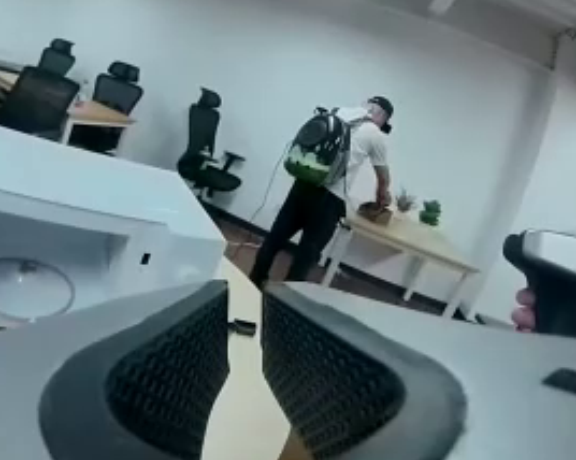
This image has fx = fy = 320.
The depth of the surface at (x=349, y=76) exceeds that of the surface at (x=13, y=200) by two hundred fifty centimetres.
The estimated distance from the surface at (x=349, y=76) to the turntable plate at (x=18, y=289) is three hundred three centimetres.
The turntable plate at (x=18, y=289) lies at roughly forty-eight centimetres from the camera.
The surface at (x=138, y=26) is at a depth of two hundred ninety-four centimetres.
Seen from the camera, the surface at (x=353, y=246) lies at a depth of three hundred thirty-five centimetres.
